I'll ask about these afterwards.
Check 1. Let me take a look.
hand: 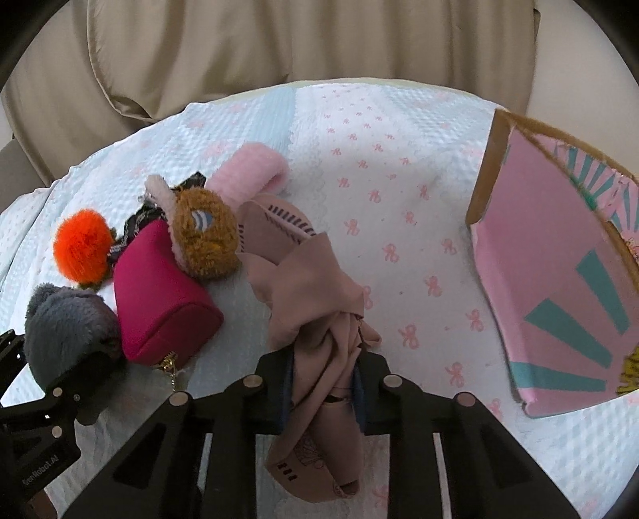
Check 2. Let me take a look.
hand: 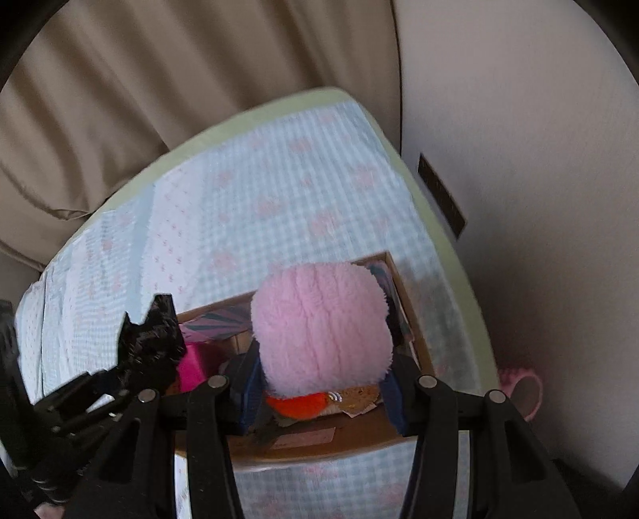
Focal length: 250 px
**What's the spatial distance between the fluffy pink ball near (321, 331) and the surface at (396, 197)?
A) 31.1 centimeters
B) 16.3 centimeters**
A

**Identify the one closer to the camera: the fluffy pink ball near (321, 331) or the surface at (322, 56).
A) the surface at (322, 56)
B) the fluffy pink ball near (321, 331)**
B

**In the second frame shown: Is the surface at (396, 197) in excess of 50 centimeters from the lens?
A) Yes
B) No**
B

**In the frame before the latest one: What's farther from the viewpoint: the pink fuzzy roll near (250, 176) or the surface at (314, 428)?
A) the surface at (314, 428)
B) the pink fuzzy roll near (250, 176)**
B

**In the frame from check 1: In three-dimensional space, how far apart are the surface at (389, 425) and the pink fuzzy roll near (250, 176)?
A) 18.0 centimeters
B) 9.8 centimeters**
A

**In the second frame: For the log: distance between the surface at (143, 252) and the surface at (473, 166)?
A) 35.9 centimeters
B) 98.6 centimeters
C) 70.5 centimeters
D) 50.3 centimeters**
C

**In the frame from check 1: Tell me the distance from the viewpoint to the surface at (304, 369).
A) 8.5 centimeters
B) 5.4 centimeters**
A

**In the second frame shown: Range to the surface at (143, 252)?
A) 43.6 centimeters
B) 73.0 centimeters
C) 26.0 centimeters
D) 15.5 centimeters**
A

